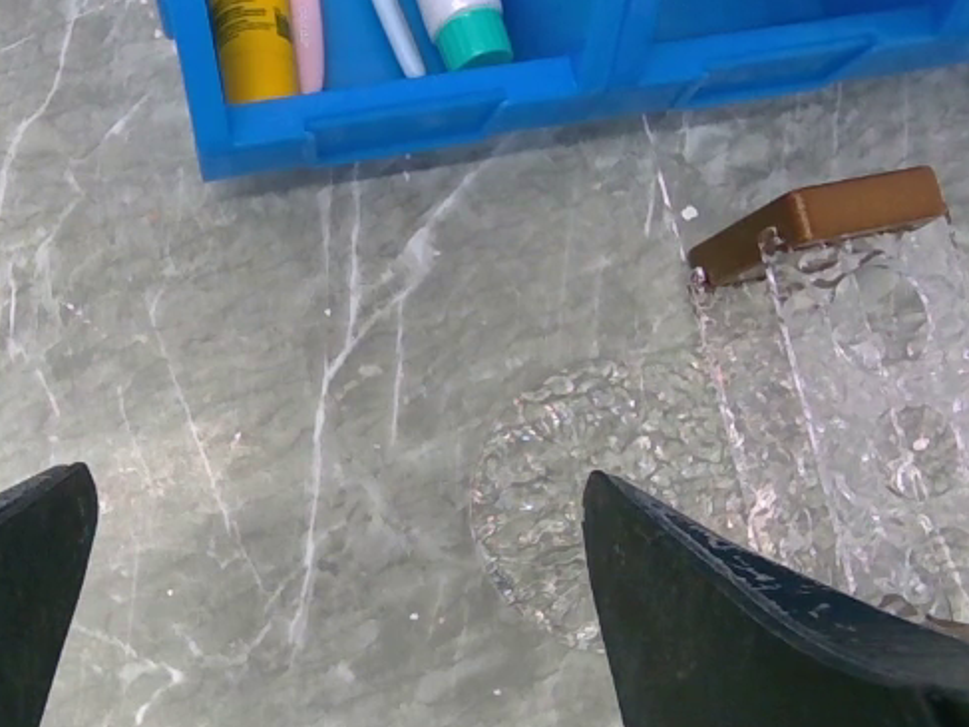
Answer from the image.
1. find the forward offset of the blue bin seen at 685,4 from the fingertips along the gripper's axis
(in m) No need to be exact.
approx. 0.30 m
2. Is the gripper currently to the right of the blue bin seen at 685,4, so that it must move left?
nope
